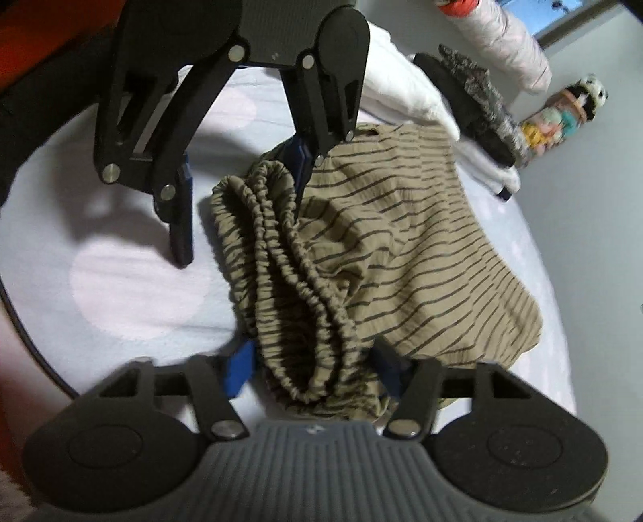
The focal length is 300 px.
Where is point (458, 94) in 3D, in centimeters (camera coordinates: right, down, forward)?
(25.0, -31.8, 43.9)

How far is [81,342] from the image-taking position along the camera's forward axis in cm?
10.1

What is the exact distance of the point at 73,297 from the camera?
0.347 feet

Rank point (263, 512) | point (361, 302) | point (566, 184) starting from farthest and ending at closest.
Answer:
point (566, 184)
point (361, 302)
point (263, 512)

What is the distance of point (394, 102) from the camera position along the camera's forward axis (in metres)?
0.347

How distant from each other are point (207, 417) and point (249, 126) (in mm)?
221

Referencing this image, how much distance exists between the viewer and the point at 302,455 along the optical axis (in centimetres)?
4.9

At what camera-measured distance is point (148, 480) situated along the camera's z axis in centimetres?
3.8

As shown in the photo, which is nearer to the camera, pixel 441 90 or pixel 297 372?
pixel 297 372

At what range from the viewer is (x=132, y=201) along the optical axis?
0.141m

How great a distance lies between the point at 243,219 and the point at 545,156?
2.392 m

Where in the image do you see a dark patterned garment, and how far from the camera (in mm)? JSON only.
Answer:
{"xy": [470, 88], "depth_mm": 408}

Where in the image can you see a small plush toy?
(563, 117)

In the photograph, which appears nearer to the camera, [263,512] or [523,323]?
[263,512]

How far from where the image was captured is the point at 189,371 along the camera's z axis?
7.8cm

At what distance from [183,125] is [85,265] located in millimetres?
86

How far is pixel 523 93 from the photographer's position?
58.20 inches

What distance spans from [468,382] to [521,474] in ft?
0.128

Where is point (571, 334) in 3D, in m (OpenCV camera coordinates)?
(1.453, 0.378, 1.267)
